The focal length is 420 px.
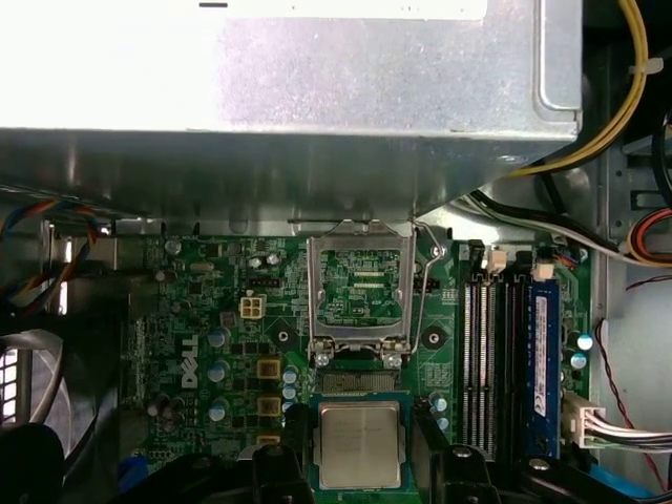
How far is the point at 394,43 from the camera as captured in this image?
67 millimetres

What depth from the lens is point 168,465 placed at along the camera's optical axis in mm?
102

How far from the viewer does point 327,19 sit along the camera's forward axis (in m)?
0.067

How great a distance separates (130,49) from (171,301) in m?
0.159

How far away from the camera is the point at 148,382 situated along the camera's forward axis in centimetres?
20.6

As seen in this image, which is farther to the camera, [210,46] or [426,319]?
[426,319]

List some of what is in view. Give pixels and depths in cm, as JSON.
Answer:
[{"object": "green motherboard", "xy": [210, 305], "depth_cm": 20.7}]

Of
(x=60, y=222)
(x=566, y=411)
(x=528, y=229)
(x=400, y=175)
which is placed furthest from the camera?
(x=528, y=229)

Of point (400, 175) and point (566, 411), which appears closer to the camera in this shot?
point (400, 175)

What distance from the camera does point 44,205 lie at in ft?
0.431

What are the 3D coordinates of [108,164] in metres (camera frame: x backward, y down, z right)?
(-0.092, -0.021, -0.050)

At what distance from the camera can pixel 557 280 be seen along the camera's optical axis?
7.07 inches

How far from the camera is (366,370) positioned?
206mm

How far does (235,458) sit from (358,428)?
0.089 metres

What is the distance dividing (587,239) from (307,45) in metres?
0.186

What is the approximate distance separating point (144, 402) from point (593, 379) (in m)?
0.233

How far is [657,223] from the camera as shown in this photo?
0.650ft

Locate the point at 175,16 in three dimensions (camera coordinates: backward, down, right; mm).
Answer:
(-66, -39, -26)
